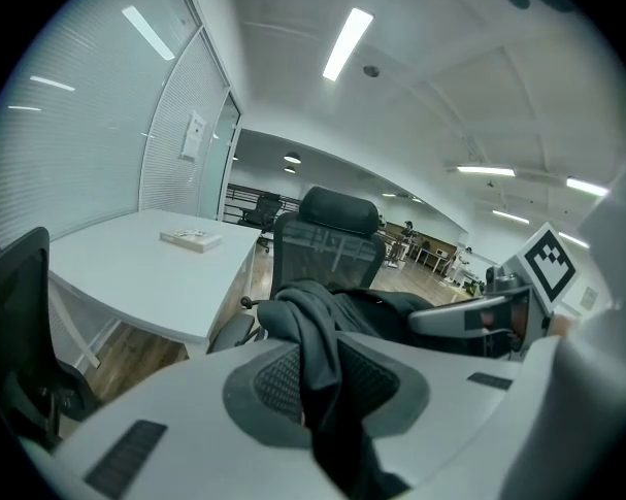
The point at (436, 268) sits 4.80 metres from the camera.
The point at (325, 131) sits 2.62 metres from the camera.
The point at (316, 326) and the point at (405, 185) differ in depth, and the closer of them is the point at (316, 326).
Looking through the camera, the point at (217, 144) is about 1.90 metres away.
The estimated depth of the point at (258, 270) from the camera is 2.03 metres.
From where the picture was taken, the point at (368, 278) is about 0.68 metres away.
